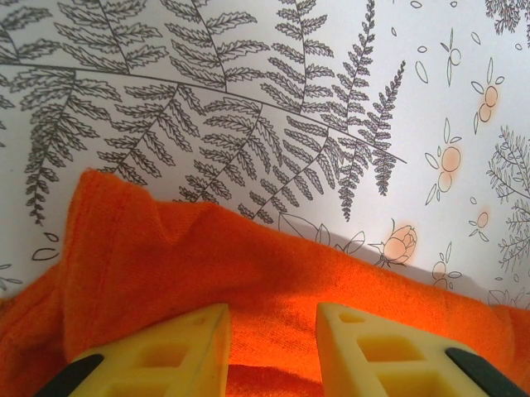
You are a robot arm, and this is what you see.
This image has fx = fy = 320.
- how far is the orange cloth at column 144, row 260 off the gripper centerline, left or right? Report lengths in mm. Use a full sentence.
- With respect to the gripper tips, the lateral displacement of the orange cloth is 32 mm left.
- Up or down in the image to point at the orange cloth? Use a full sentence.
- To point right at the orange cloth, the image-frame shift for the gripper is up.
